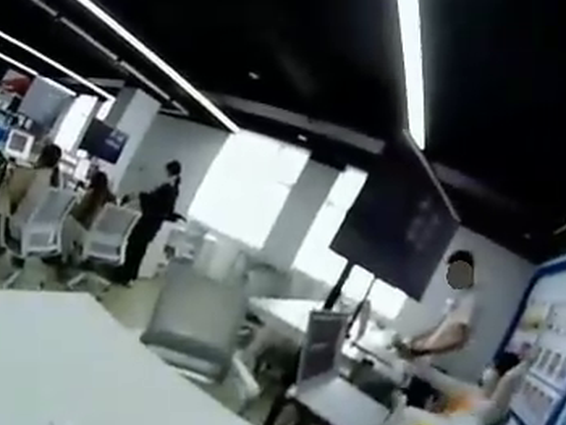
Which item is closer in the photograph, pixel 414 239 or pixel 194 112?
pixel 414 239

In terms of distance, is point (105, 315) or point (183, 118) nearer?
point (105, 315)

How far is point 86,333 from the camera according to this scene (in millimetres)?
851

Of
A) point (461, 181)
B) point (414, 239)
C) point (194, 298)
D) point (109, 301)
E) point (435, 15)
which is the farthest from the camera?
point (461, 181)

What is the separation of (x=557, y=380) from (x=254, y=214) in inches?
177.91

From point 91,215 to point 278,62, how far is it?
7.962ft

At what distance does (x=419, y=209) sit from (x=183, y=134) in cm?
594.5

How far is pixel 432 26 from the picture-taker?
1.960 meters

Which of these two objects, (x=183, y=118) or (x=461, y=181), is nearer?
(x=461, y=181)

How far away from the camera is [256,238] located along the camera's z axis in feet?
17.019

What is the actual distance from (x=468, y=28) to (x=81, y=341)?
250.1 cm

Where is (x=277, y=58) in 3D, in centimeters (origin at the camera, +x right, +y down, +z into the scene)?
(-15.2, -170.9, 354.2)

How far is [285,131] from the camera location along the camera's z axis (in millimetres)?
4989

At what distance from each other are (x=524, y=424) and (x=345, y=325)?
2.070 metres

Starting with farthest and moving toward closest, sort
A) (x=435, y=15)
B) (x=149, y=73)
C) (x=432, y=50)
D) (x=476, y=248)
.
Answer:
1. (x=149, y=73)
2. (x=476, y=248)
3. (x=432, y=50)
4. (x=435, y=15)

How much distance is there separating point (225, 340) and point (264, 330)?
2.327 feet

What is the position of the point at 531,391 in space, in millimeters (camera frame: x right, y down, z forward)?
(2004, 1414, 1965)

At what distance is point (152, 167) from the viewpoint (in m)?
6.218

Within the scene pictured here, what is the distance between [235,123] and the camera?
18.302 feet

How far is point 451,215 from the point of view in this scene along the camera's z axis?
1112 mm

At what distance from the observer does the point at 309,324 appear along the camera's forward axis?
87.7cm

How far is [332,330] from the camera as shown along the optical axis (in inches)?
39.45

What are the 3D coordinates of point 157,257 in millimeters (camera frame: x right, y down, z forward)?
(-1658, 502, 4263)
